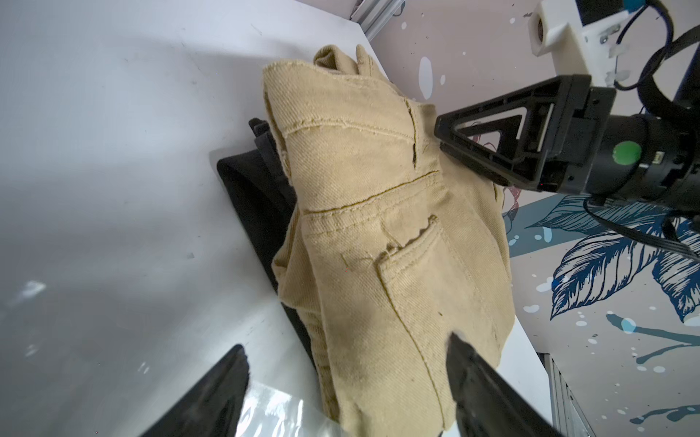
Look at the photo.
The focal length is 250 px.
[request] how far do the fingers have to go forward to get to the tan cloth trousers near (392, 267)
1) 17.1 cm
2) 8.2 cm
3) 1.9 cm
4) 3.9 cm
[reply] 4
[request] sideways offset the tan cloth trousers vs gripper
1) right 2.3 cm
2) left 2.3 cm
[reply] 1
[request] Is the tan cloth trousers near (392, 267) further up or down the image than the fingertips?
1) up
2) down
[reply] 1
